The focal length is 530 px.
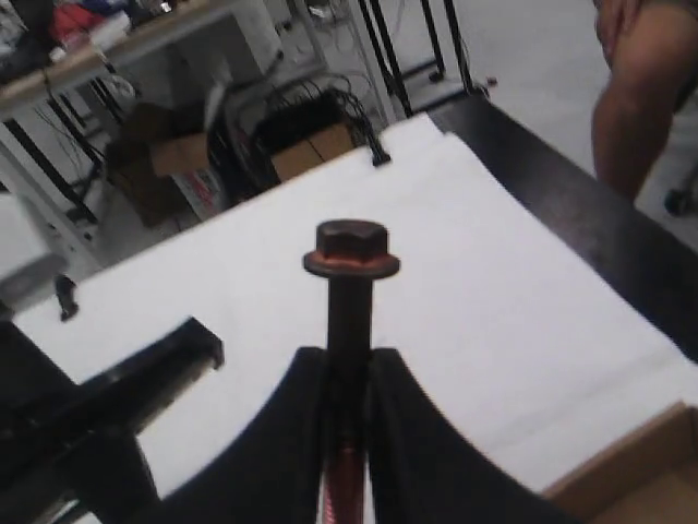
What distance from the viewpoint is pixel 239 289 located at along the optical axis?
1.728ft

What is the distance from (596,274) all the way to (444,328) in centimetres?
11.9

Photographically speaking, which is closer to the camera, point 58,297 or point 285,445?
point 285,445

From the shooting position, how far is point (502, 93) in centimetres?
199.8

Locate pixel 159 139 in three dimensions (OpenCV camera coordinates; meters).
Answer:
(-0.684, -0.355, 1.936)

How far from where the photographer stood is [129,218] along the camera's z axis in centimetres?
227.8

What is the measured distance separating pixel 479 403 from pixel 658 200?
1233 millimetres

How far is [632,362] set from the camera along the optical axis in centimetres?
34.7

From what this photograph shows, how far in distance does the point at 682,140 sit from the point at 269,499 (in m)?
1.707

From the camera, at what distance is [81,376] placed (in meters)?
0.515

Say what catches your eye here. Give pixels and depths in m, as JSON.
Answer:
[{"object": "bolt", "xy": [349, 251], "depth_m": 0.116}]

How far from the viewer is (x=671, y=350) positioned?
344mm

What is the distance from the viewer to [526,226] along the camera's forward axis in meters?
0.458

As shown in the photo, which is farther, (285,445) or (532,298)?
(532,298)

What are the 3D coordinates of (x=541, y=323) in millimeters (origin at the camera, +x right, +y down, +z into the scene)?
(138, 62, 389)

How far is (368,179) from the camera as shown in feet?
1.905

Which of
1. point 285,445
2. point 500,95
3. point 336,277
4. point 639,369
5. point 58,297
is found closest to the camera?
point 285,445

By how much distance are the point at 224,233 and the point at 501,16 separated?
2.239 m
